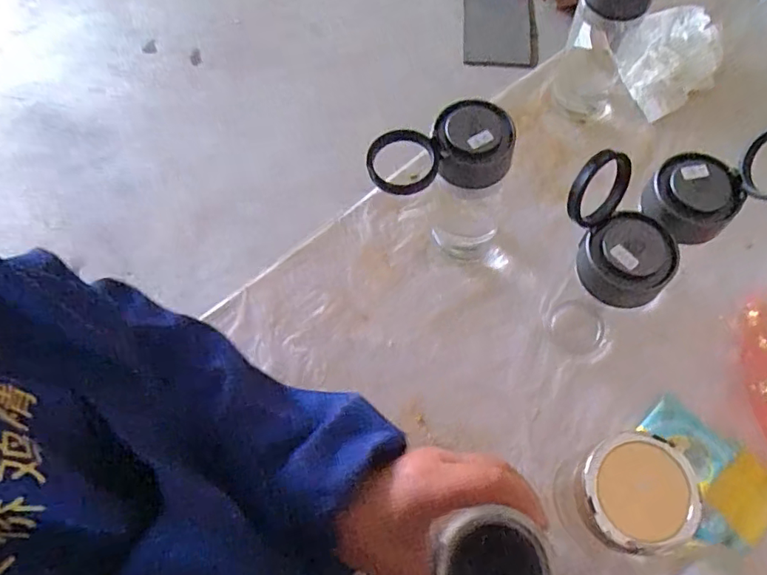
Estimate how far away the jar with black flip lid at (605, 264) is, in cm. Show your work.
Edge pixels: (615, 150), (584, 355)
Real span ≈ 17.5 cm
Span in the image = √((615 - 584)² + (355 - 150)²) = 207 px
Focal length ≈ 520 px
Distance from the camera = focal length × real span / span in the image = 520 × 17.5 / 207 = 44.0 cm
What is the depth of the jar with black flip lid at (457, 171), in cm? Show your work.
Edge pixels: (462, 99), (461, 259)
Real span ≈ 15.3 cm
Span in the image = √((462 - 461)² + (259 - 99)²) = 160 px
Distance from the camera = focal length × real span / span in the image = 520 × 15.3 / 160 = 49.7 cm
